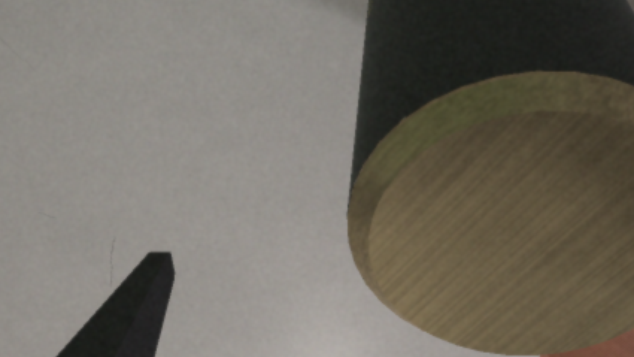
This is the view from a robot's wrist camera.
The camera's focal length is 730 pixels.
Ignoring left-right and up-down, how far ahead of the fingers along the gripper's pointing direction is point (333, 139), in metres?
Moving straight along its axis, the tool tip reaches the level of point (333, 139) after 0.117 metres.
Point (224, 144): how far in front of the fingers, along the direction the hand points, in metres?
For the fingertips to be even with point (224, 144), the arm must advance 0.118 metres.
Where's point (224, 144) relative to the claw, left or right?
To grasp point (224, 144), the jaws have to slide left.
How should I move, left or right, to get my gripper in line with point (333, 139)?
The side of the gripper that point (333, 139) is on is the left.
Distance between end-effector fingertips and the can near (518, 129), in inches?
Distance from the claw tips to the can near (518, 129) is estimated at 1.5 inches.
